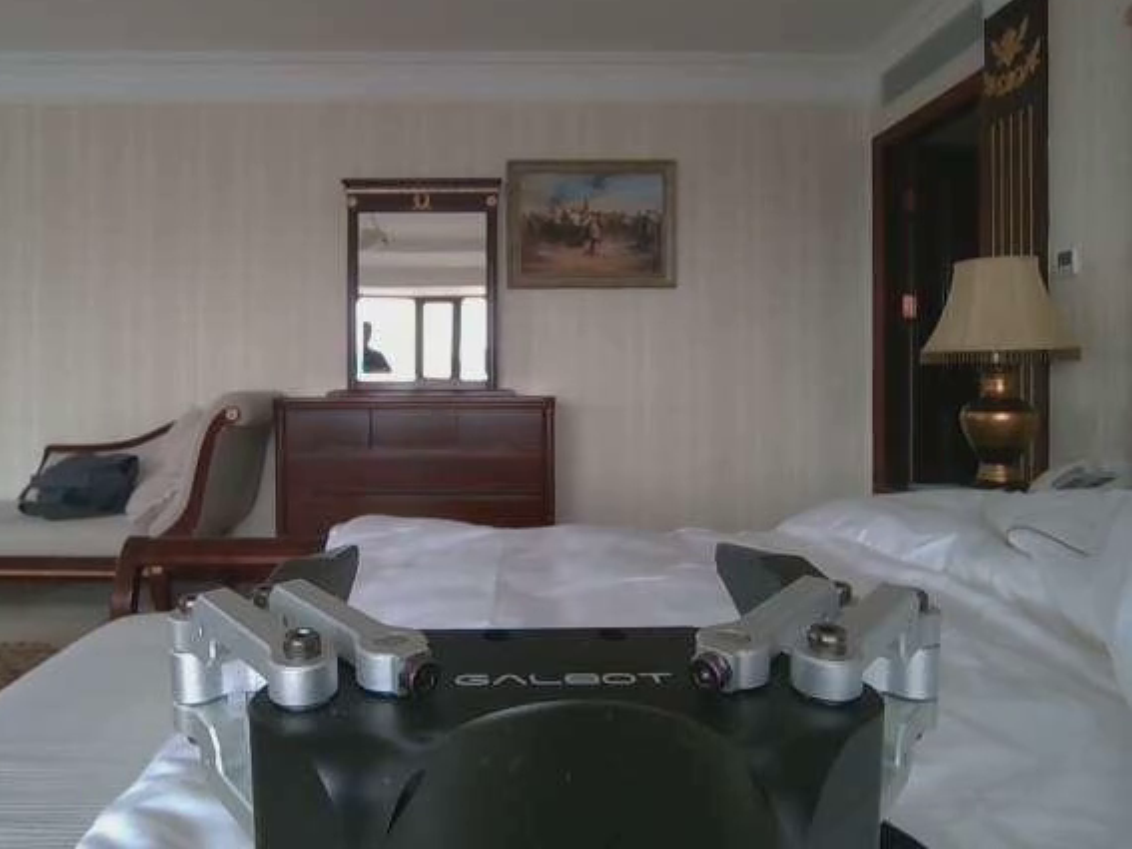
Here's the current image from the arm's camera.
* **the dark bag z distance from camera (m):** 3.13
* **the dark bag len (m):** 0.42
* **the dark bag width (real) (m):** 0.25
